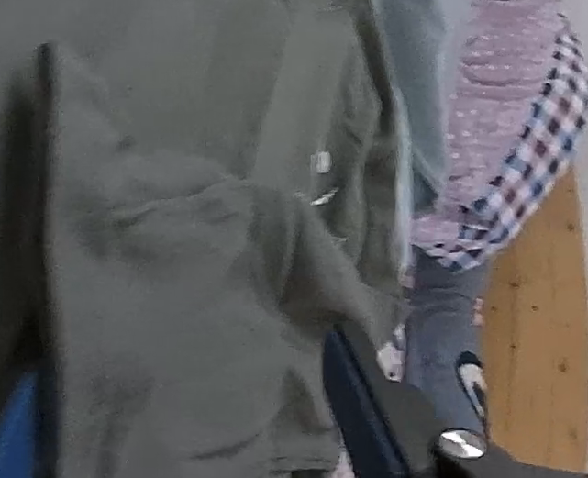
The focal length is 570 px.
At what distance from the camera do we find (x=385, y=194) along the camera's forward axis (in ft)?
1.449

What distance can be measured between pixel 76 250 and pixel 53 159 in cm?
2.1

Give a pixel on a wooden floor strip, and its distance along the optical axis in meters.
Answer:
(539, 288), 1.245 meters

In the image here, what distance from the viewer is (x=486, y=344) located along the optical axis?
3.981ft

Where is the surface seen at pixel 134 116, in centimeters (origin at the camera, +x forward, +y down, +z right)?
(15.1, -3.4, -4.4)

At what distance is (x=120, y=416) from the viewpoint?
129mm

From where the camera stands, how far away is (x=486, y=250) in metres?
0.922

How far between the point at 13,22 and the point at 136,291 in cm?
7.2

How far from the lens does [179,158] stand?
0.563 ft

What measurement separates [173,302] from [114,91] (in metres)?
0.062

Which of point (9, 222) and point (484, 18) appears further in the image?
point (484, 18)

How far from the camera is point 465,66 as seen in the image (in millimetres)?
825

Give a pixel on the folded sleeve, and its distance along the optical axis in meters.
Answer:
[182, 306], 0.164 meters

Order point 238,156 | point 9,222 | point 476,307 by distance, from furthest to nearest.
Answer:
point 476,307 → point 238,156 → point 9,222

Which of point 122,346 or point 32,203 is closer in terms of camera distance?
point 32,203

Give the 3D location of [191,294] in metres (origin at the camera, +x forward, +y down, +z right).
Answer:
(0.169, 0.017, -0.031)

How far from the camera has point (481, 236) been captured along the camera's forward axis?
0.877 metres

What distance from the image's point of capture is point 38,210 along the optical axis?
109 millimetres

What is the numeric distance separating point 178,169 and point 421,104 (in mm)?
508
